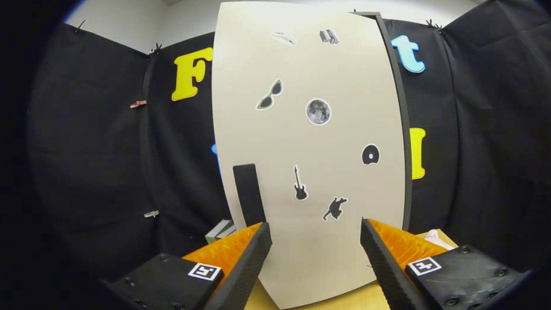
### Does the gap between the lens and the surface at (458, 82) exceed 0.3 m?
Yes

### Is the surface at (204, 266) at a shallower depth than the surface at (183, 150)?
Yes

### The surface at (397, 24) vs the surface at (430, 224): is the first one farther from the camera?
No

### Camera-to-surface at (183, 195) range?
0.97 m

### Guess how far the surface at (201, 139) is from the lens.
0.93 m

